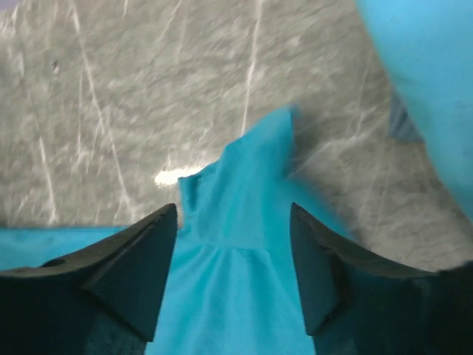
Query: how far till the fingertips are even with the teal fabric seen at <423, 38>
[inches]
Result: Close to 2.9 in.
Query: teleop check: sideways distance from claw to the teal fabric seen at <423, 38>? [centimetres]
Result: 10.1 cm to the right, roughly.
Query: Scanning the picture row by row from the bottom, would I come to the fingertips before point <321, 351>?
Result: No.
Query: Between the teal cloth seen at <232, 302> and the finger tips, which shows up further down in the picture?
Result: The teal cloth seen at <232, 302> is further down in the picture.
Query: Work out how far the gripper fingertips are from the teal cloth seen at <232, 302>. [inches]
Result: That's about 6.2 in.
